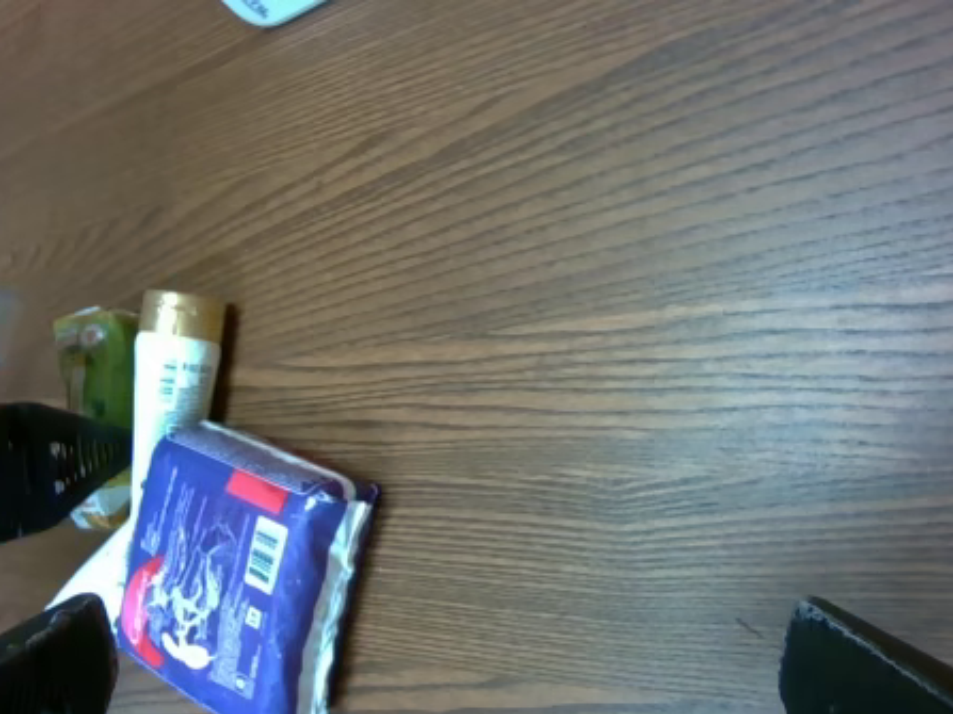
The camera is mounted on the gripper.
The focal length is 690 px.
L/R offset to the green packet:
8.6 inches left
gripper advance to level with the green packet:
12.9 inches
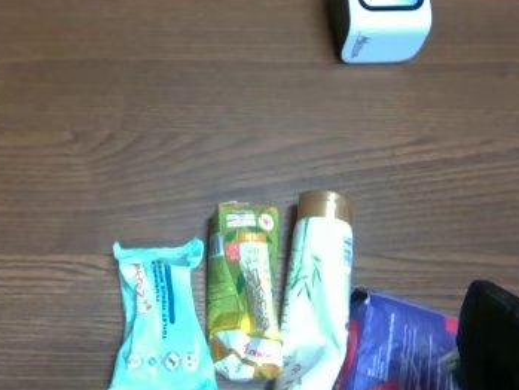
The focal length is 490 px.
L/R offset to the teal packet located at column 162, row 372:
1.0 inches left
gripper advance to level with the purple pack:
6.6 inches
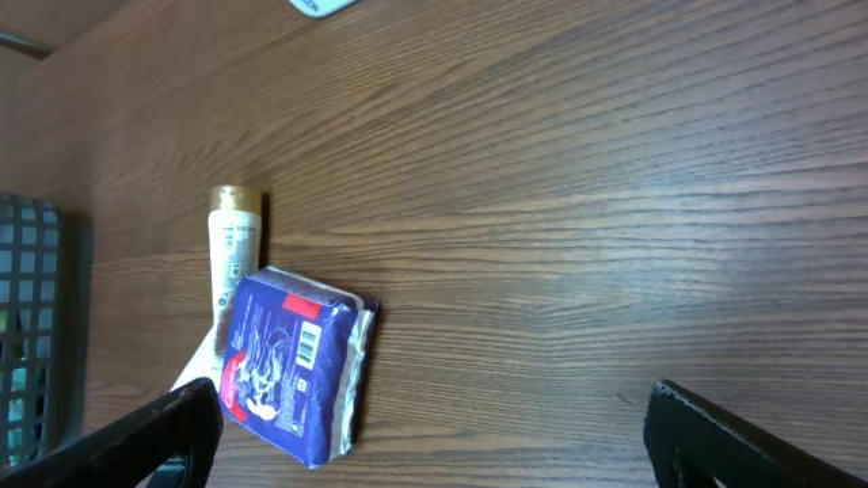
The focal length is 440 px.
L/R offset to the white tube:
7.2 inches left
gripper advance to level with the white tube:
12.5 inches
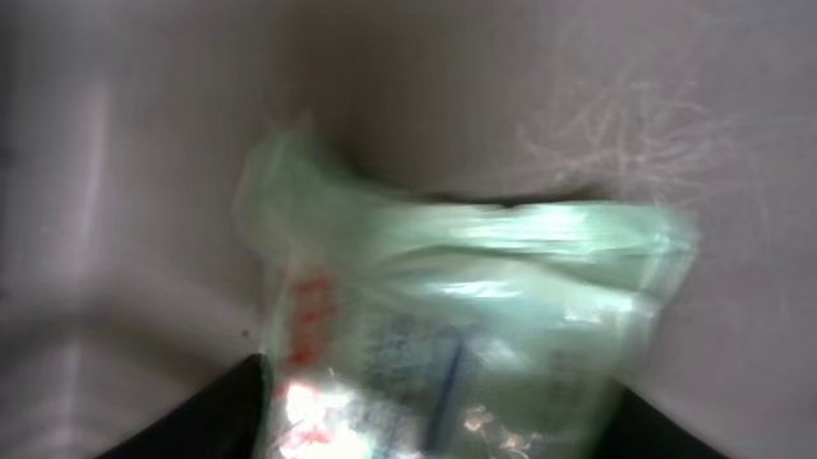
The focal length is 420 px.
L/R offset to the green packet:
0.5 inches right
